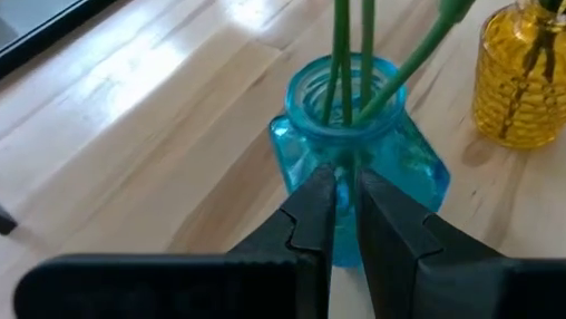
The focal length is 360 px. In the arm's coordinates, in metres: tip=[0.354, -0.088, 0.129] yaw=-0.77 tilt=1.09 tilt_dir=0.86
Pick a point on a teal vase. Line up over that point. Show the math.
Teal vase: pixel (353, 158)
Where the gripper would land: (359, 305)
Gap right in the image ≈ 0.002 m
Gap up in the image ≈ 0.021 m
Image right, in the arm's axes = (cos(yaw), sin(yaw)) = (cos(-0.77), sin(-0.77)) = (0.718, -0.696)
Image up, in the arm's axes = (-sin(yaw), cos(yaw)) = (0.696, 0.718)
Move = gap right × image right + gap up × image up = 0.002 × (0.718, -0.696) + 0.021 × (0.696, 0.718) = (0.016, 0.014) m
Goal = tip + move = (0.354, -0.088) + (0.016, 0.014) = (0.370, -0.074) m
Distance to move = √(0.016² + 0.014²) = 0.021 m
Lined up already (within 0.02 m)? 0.021 ≥ 0.02, so no
